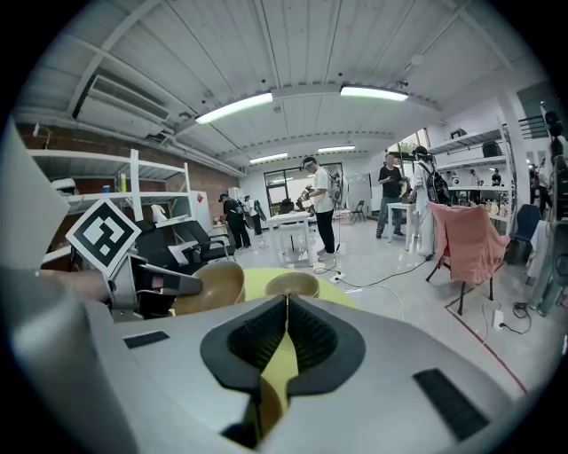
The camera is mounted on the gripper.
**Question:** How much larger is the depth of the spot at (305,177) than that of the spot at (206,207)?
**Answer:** 233 centimetres.

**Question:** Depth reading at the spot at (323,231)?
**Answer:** 216 centimetres.

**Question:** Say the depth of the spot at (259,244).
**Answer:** 385 centimetres.

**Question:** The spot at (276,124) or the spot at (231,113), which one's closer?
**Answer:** The spot at (231,113).

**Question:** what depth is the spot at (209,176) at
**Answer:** 370 centimetres.

